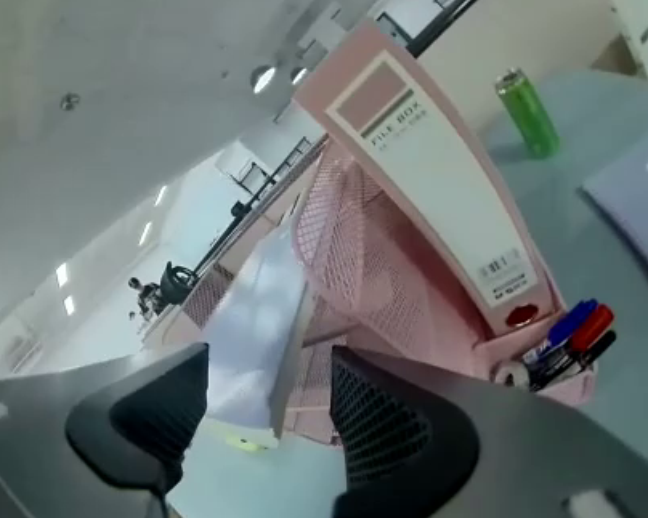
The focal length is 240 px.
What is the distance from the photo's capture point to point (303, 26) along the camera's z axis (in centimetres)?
404.9

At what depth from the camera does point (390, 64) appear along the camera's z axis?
0.095 m

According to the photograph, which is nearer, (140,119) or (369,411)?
(369,411)

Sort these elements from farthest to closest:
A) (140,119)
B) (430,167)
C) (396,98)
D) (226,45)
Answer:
(226,45), (140,119), (430,167), (396,98)

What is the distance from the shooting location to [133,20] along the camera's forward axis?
1356 millimetres

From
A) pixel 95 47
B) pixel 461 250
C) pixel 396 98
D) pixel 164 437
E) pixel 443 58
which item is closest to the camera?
pixel 164 437

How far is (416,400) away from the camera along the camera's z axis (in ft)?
0.204

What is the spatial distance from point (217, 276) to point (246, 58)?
4909mm

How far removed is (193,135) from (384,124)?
168.57 inches

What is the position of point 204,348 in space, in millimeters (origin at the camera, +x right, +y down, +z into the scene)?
(-44, 36, 84)

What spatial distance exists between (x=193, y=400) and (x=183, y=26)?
4.078 m

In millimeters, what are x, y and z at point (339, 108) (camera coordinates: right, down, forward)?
(11, -76, 112)

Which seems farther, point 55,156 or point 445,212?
point 55,156

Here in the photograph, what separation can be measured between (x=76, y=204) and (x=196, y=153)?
2.072m

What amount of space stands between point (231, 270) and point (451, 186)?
971mm

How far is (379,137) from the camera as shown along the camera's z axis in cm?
11.9

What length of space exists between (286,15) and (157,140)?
3.770 meters

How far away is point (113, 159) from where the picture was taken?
206.4 centimetres

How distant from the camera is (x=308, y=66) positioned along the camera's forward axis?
4.932 m

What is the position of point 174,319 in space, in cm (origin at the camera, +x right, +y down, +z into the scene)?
(-94.7, 42.4, 136.0)

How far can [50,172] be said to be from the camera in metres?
1.408

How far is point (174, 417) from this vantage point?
0.065 metres
